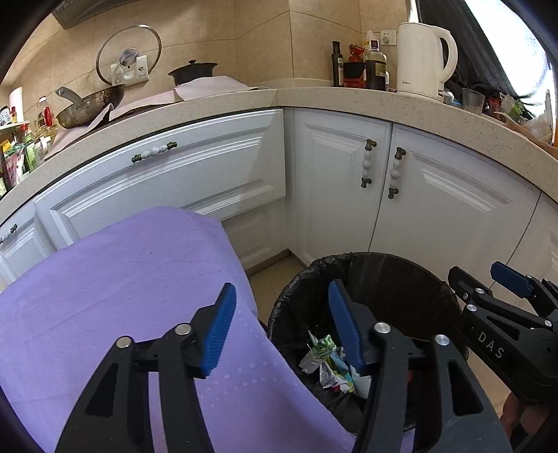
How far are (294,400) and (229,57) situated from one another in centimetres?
131.4

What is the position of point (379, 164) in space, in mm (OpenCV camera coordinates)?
(220, -156, 431)

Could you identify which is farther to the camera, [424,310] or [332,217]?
[332,217]

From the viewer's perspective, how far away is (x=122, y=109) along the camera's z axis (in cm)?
39.8

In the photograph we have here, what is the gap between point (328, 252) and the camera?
741mm

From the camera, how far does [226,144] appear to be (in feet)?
1.75

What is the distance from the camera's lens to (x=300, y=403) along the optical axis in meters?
0.11

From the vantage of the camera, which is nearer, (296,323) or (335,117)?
(296,323)

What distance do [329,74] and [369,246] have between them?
0.71 meters

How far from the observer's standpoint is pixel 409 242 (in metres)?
0.44

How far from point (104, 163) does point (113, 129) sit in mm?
89

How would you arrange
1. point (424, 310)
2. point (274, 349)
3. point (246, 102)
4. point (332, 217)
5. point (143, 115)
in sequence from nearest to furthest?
point (274, 349) → point (424, 310) → point (143, 115) → point (246, 102) → point (332, 217)

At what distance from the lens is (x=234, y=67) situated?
884mm

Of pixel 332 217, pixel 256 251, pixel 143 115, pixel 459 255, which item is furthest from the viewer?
pixel 256 251

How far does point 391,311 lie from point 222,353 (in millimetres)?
294

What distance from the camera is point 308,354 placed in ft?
0.98

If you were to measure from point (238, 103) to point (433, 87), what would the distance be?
21.53 inches

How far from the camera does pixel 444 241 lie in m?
0.36

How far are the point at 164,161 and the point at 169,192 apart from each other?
8.5cm

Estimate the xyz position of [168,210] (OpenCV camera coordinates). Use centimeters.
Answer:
(-19.3, -4.0, 32.5)

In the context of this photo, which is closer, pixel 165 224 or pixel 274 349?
pixel 274 349

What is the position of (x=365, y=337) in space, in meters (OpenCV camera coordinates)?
(0.033, 0.041, 0.072)

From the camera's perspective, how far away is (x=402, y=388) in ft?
0.14
